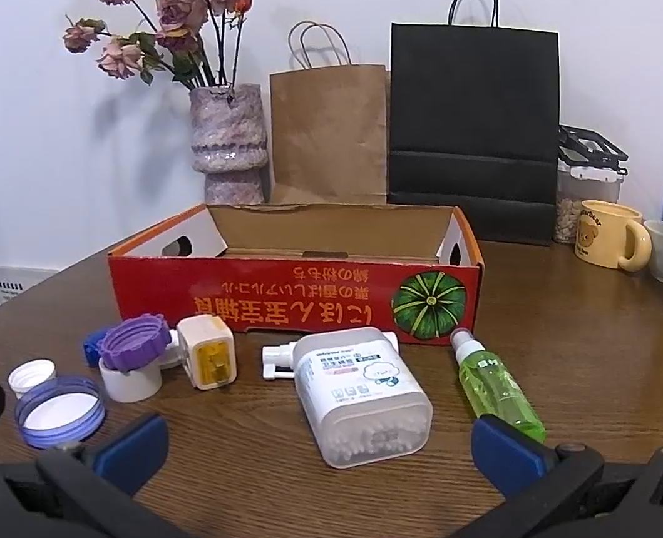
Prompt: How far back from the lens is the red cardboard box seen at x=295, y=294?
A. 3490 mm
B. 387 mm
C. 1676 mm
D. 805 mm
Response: B.

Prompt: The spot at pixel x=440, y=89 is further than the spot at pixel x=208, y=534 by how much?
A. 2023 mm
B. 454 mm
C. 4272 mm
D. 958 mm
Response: B.

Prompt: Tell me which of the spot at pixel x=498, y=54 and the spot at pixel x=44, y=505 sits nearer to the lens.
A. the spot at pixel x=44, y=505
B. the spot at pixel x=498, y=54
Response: A.

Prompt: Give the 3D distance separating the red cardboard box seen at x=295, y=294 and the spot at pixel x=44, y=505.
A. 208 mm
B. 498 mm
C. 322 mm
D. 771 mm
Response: C.

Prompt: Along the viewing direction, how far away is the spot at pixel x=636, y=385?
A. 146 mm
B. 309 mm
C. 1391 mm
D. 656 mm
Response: B.

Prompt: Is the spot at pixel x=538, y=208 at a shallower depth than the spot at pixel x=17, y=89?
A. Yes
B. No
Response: A.

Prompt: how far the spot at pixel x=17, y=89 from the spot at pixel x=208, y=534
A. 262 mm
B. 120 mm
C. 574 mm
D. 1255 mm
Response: D.

